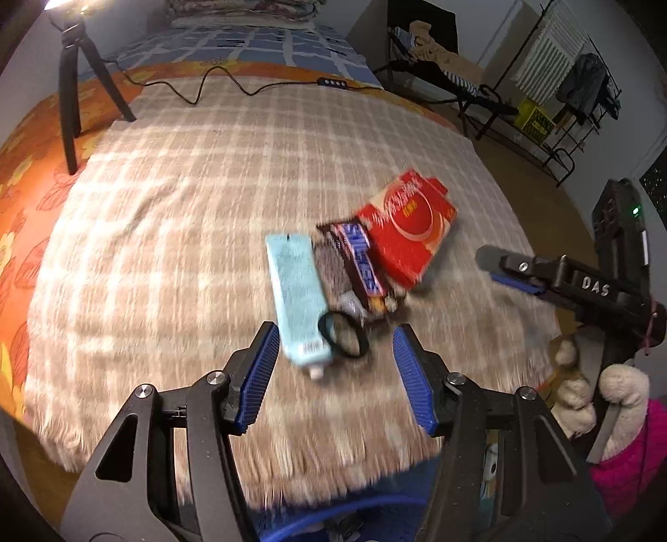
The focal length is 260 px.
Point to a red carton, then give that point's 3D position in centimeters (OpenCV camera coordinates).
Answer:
(411, 227), at (7.1, -3.3, 23.0)

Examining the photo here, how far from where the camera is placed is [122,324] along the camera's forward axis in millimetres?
132

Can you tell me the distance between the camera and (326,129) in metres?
0.307

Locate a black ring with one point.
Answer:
(344, 336)

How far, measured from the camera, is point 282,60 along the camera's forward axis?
500 millimetres

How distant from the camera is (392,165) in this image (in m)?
0.311

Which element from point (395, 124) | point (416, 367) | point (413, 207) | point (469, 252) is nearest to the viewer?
point (416, 367)

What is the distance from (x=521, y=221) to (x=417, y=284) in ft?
4.433

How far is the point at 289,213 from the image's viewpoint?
0.221 meters

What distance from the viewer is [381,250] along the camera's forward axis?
20.6 centimetres

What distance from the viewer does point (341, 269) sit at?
0.183m

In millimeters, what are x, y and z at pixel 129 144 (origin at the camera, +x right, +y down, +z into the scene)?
(-238, -137, 202)

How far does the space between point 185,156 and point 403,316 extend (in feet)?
0.859

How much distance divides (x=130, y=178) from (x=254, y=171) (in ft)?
0.433

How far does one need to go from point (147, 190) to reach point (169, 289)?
107 millimetres

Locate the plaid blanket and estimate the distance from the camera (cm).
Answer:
(188, 234), 18.0 cm

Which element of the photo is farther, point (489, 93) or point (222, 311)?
point (489, 93)

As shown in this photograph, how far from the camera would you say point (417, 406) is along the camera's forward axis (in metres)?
0.072

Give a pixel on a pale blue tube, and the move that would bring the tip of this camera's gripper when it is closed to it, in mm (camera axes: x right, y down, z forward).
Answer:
(298,292), offset (-25, -15, 46)

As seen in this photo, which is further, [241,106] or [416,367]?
[241,106]

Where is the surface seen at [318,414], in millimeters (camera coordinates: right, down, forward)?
(-11, 101, 151)
